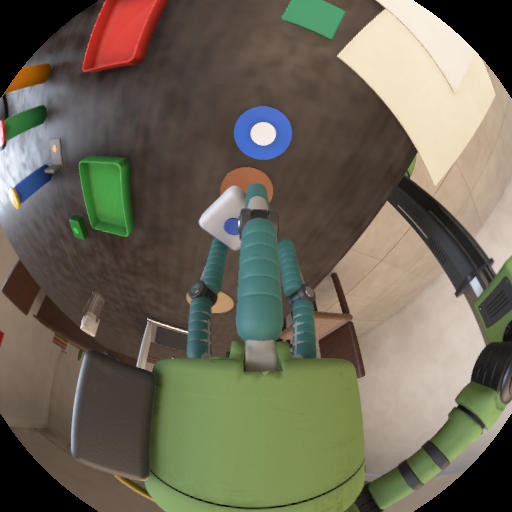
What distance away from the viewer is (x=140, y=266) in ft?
1.115

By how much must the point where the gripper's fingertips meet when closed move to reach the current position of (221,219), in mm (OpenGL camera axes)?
(-22, 11, 11)

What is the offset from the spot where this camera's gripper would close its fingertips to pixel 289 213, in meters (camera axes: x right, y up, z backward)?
(0.050, 0.049, -0.127)

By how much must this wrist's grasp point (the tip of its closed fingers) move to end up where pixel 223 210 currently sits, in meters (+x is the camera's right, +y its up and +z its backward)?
(-0.020, 0.016, 0.016)

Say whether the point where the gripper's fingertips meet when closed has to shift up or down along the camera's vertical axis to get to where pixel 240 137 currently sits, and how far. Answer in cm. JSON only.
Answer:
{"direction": "up", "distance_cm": 12.1}

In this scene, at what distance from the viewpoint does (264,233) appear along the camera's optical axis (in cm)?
6.2

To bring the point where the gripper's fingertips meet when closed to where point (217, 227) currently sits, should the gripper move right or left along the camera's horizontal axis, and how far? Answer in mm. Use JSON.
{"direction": "left", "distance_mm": 26}

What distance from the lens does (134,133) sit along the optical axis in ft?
0.519

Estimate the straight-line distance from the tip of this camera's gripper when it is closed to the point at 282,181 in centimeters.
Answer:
12.9

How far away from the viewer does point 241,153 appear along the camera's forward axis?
0.194m

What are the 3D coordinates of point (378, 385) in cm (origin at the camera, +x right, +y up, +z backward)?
(224.4, -237.2, -216.9)

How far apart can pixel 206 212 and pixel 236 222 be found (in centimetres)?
2.3

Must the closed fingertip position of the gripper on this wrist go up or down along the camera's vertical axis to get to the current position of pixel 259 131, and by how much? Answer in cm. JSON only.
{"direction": "up", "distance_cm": 12.4}

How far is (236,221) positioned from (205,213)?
2.3cm

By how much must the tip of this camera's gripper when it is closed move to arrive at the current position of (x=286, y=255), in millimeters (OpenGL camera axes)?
(24, -13, -2)

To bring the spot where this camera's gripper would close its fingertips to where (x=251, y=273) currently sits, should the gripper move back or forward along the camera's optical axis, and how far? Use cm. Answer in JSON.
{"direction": "back", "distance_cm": 7.7}

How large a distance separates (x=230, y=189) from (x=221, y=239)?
0.039m

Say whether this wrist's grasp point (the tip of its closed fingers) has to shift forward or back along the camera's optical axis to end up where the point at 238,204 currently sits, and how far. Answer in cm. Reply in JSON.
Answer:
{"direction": "back", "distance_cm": 1.9}

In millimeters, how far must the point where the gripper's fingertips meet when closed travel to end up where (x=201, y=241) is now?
187

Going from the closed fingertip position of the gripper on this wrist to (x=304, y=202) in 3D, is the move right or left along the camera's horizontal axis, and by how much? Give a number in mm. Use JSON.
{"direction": "right", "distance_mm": 70}
